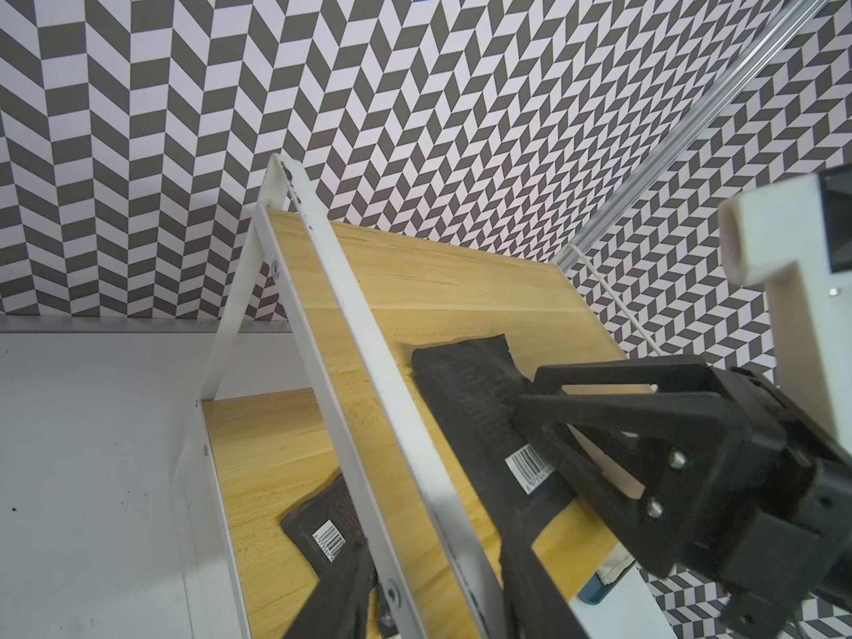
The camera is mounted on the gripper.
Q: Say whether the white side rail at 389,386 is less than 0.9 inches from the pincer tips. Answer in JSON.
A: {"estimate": false}
